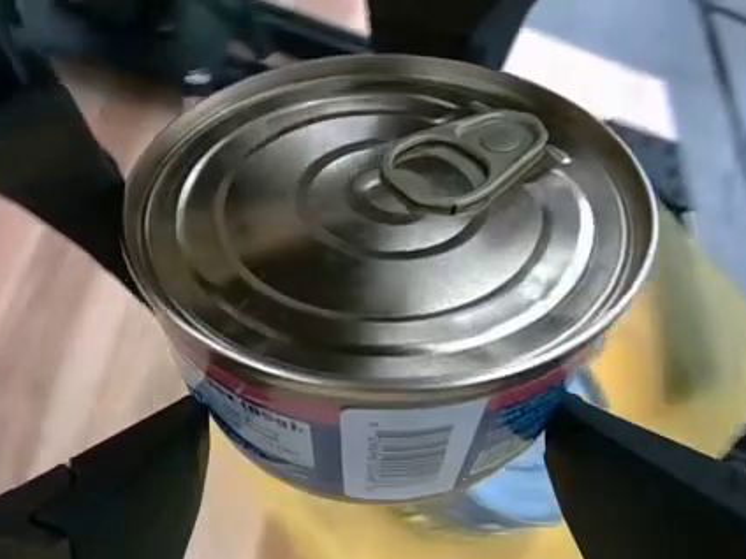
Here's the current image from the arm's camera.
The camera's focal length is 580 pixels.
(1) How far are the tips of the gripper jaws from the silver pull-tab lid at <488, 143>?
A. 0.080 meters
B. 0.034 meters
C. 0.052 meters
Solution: C.
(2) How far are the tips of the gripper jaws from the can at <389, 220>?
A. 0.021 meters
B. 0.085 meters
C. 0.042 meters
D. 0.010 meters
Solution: C.
